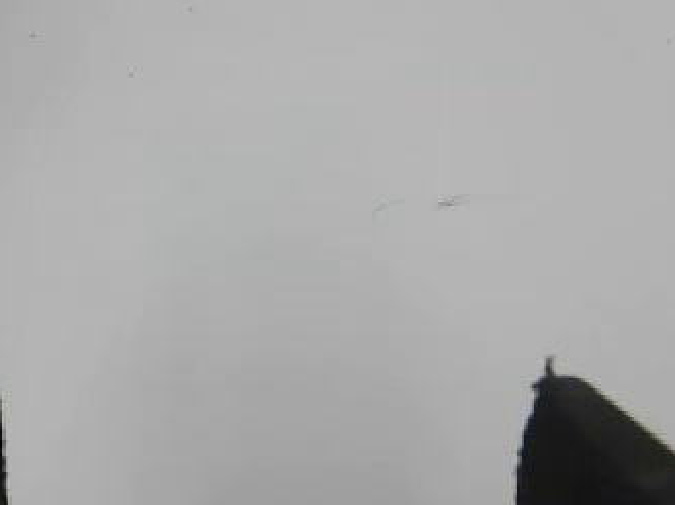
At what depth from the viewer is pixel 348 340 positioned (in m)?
0.362

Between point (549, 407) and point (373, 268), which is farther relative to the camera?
point (373, 268)

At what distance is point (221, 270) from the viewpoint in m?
0.369

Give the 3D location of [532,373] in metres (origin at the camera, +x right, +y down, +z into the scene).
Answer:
(0.070, 0.044, 0.367)

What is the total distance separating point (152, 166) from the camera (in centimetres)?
38.8

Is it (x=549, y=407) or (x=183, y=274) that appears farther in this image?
(x=183, y=274)

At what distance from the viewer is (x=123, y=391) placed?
0.339 m

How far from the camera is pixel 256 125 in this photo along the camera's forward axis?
405 mm

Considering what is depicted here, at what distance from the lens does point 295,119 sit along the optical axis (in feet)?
1.345

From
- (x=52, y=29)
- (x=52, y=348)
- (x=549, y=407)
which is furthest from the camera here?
(x=52, y=29)

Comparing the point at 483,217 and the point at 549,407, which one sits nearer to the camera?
the point at 549,407

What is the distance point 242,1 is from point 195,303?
0.500 ft

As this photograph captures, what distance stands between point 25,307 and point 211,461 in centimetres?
8.6

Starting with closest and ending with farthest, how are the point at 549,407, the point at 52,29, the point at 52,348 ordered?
1. the point at 549,407
2. the point at 52,348
3. the point at 52,29

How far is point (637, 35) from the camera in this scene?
1.513 feet

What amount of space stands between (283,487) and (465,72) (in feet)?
0.659

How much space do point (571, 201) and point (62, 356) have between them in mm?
208

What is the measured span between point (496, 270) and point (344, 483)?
10.5 cm

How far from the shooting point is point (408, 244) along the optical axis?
387 millimetres

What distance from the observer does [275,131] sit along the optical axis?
405 millimetres

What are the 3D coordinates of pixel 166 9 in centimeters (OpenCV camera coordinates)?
(-7.4, -10.5, 43.2)

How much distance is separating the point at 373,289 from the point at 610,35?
17.6 cm

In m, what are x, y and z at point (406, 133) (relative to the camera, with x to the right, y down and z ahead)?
(0.028, -0.049, 0.414)
